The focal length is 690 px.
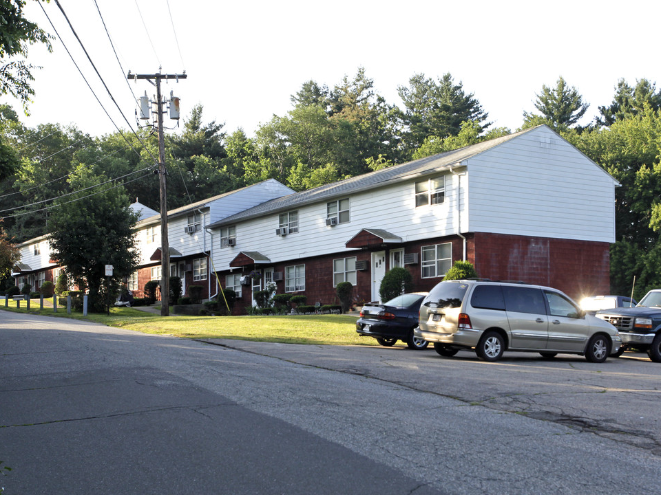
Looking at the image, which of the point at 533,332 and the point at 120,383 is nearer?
the point at 120,383

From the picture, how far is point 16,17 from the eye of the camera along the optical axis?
13021 mm

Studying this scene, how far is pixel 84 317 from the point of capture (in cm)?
2999

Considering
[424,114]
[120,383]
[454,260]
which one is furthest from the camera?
[424,114]

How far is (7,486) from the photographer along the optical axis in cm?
556

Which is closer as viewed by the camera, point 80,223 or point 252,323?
point 252,323

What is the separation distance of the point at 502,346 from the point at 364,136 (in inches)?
2333

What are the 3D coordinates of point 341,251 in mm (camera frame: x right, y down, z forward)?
(517, 217, 33665)

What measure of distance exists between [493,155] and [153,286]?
28.4 metres

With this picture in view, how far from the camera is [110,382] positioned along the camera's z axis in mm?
10211

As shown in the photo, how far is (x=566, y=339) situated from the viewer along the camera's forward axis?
1565 centimetres

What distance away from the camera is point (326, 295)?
34.7 m

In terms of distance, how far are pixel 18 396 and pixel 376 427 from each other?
5.07 meters

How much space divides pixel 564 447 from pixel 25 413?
6.13 meters

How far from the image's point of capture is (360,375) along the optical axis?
11781 millimetres

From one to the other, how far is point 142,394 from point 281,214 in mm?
29242

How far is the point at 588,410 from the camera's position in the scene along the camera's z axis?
29.3ft

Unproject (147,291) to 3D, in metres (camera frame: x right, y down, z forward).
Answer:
(-12.84, 3.11, 48.44)

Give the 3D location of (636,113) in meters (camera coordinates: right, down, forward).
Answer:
(27.54, -12.11, 62.82)

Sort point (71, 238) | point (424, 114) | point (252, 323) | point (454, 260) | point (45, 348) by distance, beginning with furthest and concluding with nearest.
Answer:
point (424, 114) > point (71, 238) > point (454, 260) > point (252, 323) > point (45, 348)

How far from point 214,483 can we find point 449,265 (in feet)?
77.2

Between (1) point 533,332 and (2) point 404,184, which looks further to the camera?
(2) point 404,184

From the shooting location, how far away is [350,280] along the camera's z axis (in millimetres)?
33171
